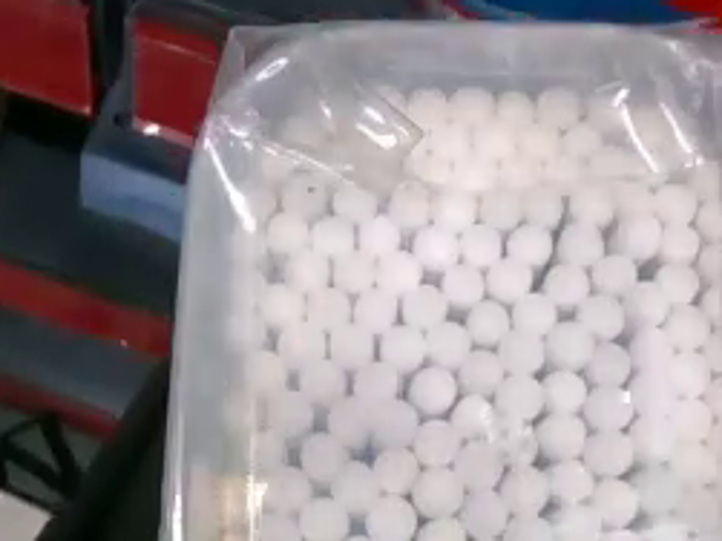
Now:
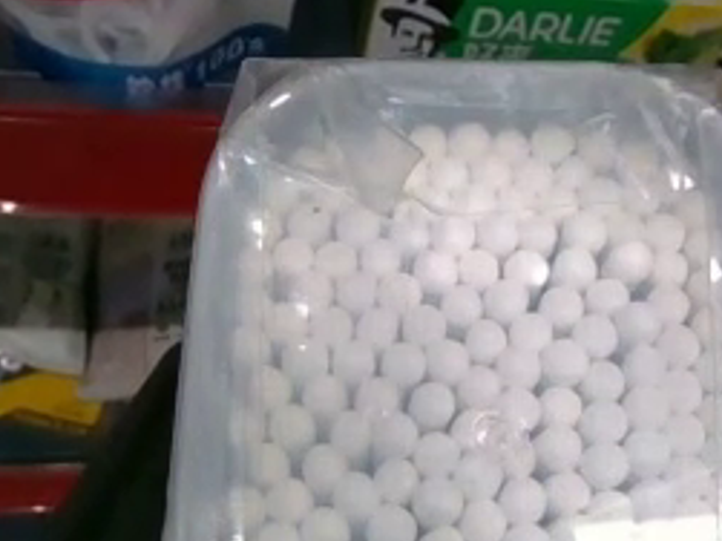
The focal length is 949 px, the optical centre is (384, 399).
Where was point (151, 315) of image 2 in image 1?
hidden
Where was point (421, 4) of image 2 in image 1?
out of view
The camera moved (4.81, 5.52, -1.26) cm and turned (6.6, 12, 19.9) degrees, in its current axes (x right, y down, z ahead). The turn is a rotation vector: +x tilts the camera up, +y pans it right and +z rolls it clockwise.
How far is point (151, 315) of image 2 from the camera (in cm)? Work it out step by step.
In image 1: hidden, so can't triangulate
Depth by eye ≈ 69.0 cm
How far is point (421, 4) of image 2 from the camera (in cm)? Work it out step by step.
In image 1: out of view, so can't triangulate
Depth by eye ≈ 31.1 cm
